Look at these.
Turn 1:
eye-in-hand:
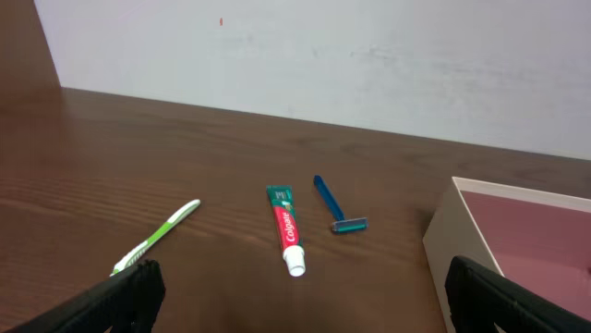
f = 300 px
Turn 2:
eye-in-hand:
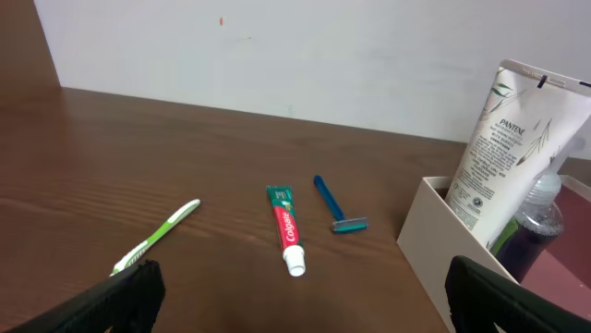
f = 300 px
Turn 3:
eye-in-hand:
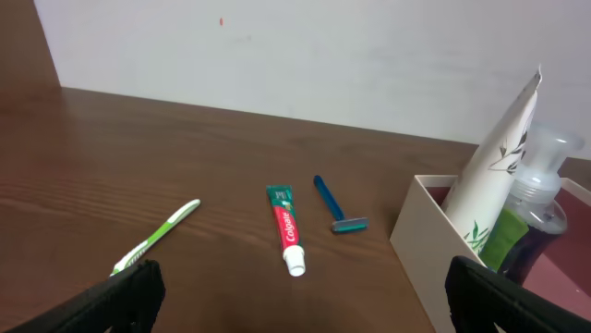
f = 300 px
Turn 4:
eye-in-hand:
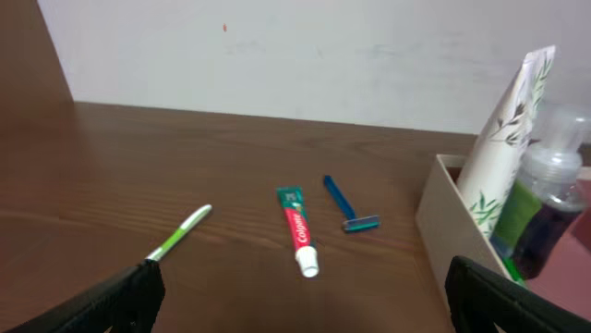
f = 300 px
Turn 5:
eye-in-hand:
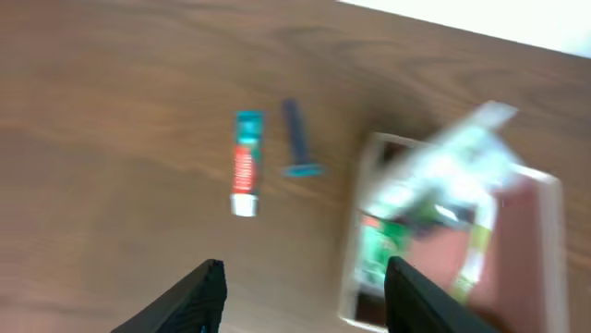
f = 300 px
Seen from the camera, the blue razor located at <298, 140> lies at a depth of 41.4 cm.
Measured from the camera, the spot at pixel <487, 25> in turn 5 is 47.8 cm away.
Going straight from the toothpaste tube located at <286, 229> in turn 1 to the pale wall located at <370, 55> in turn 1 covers 37.3 cm.
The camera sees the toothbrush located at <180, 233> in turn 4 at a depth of 32.3 cm.
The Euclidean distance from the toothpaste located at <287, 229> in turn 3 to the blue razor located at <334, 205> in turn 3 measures 8.7 cm.
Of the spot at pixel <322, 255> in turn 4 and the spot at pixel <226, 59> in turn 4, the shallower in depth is the spot at pixel <322, 255> in turn 4.
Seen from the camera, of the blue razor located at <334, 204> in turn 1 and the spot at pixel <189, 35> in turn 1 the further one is the spot at pixel <189, 35> in turn 1.
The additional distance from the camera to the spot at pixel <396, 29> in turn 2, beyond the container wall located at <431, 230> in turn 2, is 22.5 cm.
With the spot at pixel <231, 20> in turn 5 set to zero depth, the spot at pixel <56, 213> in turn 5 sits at -11.3 cm.
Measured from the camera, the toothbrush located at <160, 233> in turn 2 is 31.6 cm away.
